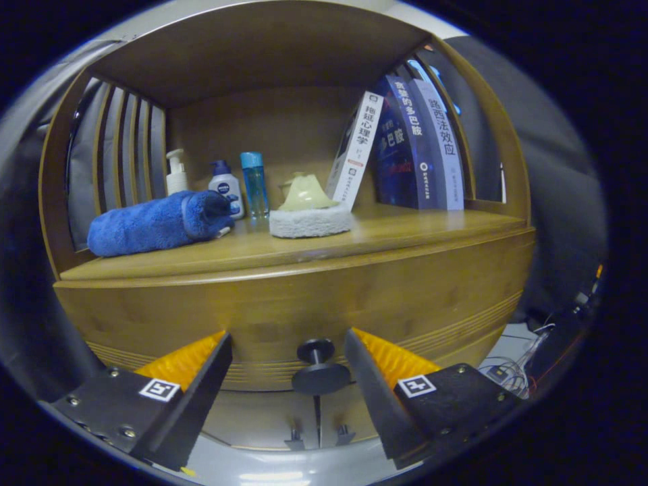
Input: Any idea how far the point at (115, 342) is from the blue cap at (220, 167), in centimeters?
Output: ~38.2 centimeters
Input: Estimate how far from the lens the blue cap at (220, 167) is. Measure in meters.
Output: I'd say 0.374 meters.
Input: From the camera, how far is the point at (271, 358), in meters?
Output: That's 0.136 meters.
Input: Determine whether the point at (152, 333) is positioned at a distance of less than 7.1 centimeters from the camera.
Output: nope
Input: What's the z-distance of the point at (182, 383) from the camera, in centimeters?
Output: 6.3 centimeters from the camera.
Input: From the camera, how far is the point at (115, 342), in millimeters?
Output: The camera is 115 millimeters from the point at (115, 342).
